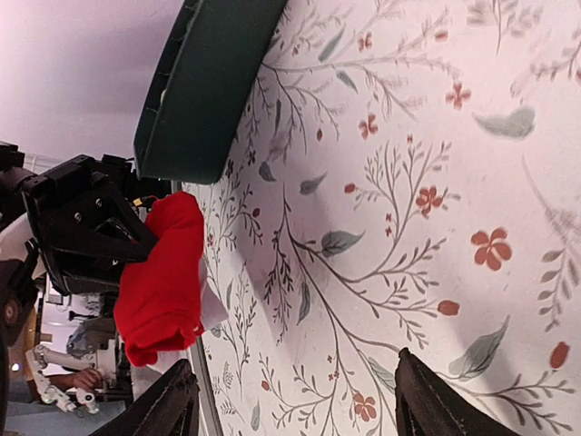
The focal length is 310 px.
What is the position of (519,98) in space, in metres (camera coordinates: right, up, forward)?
(0.091, 0.047, 0.094)

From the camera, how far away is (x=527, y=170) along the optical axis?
0.297 feet

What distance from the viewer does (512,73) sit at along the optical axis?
96 millimetres

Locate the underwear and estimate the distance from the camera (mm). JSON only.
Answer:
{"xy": [159, 282], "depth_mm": 152}

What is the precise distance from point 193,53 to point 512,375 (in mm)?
311

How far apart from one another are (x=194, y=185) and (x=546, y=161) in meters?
0.38

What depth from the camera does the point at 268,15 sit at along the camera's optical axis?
267 millimetres

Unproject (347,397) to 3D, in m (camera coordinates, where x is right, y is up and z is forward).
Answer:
(0.029, -0.094, 0.140)

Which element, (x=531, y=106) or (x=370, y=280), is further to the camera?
(x=370, y=280)

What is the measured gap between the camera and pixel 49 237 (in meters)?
0.16

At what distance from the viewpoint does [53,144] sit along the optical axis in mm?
580

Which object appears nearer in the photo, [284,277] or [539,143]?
[539,143]

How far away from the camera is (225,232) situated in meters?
0.29

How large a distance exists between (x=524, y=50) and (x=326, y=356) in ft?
0.59

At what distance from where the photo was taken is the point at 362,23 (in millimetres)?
176

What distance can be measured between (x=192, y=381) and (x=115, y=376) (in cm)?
104.7

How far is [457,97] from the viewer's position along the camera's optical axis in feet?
0.39

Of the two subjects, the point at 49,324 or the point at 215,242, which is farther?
the point at 49,324
